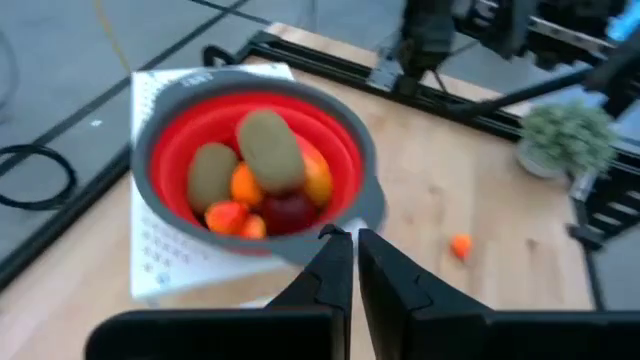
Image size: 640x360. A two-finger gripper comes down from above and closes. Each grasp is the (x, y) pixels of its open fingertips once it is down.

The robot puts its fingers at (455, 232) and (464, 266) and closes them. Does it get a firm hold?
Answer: Yes

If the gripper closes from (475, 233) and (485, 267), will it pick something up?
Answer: No

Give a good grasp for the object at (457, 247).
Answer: [[445, 246], [473, 251]]

